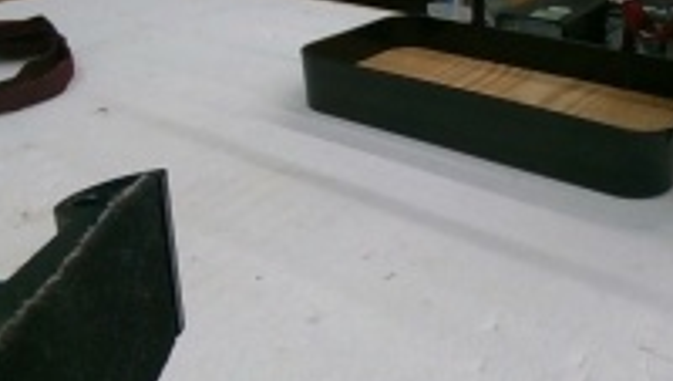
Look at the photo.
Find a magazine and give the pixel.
This image doesn't seem to have a magazine in it.
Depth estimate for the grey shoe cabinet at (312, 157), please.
This image doesn't seem to have a grey shoe cabinet in it.
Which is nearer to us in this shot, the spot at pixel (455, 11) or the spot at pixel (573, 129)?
the spot at pixel (573, 129)
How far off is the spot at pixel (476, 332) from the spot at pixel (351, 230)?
7.4 centimetres
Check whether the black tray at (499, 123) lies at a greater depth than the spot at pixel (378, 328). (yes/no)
yes
